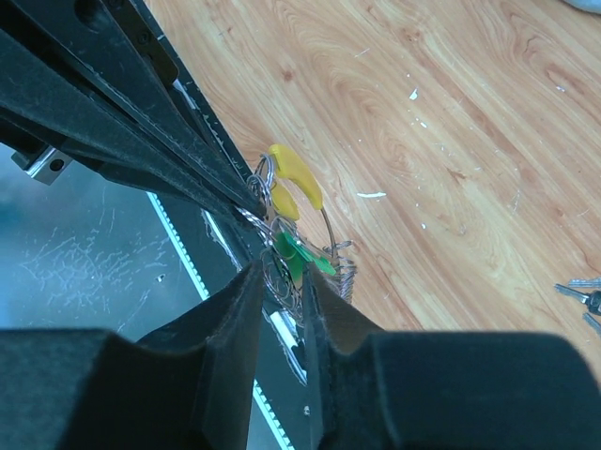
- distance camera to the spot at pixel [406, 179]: 440 mm
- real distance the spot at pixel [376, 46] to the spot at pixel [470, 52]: 116 mm
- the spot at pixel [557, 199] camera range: 393 mm
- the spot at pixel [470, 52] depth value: 445 mm
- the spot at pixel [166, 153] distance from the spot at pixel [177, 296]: 412 mm
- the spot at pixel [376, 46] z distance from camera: 480 mm
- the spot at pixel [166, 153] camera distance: 119 mm
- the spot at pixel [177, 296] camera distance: 494 mm
